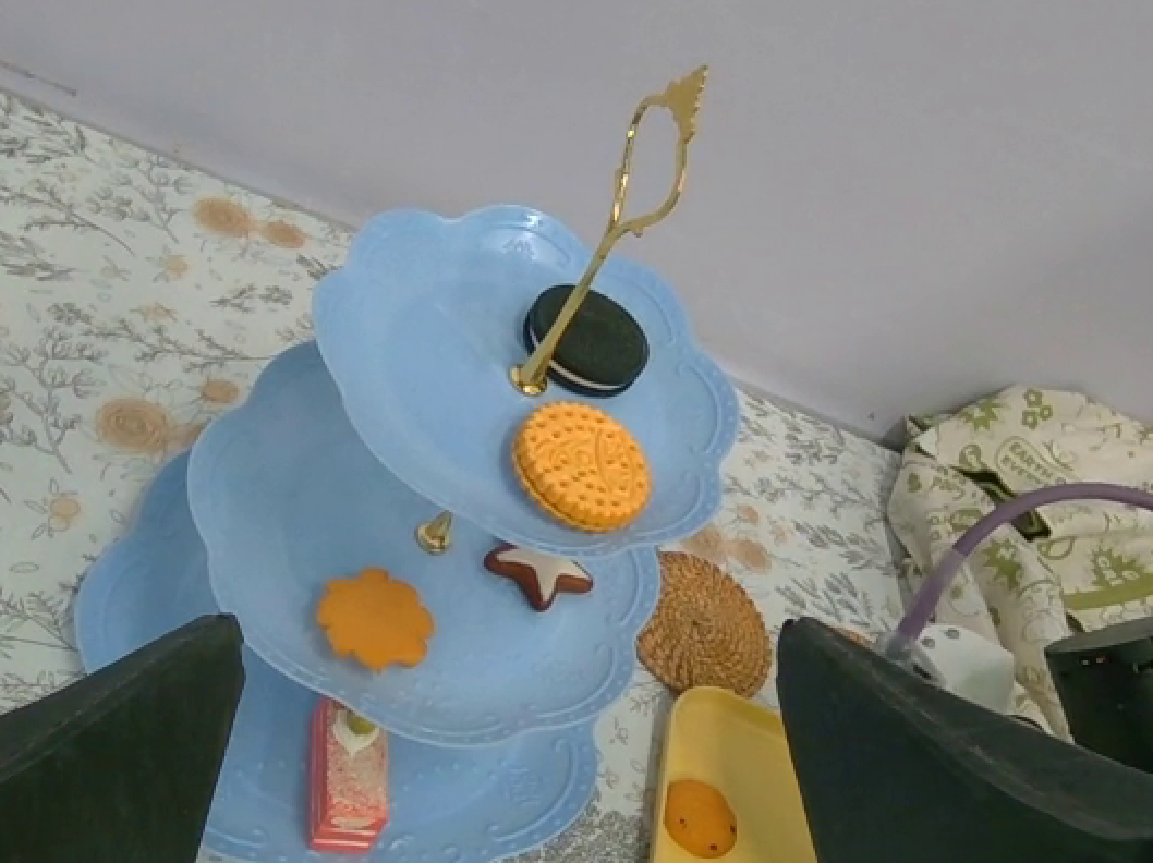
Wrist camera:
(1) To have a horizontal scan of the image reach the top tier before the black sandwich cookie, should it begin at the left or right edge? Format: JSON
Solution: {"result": "left"}
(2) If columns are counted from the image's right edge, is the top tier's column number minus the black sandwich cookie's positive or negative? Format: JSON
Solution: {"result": "positive"}
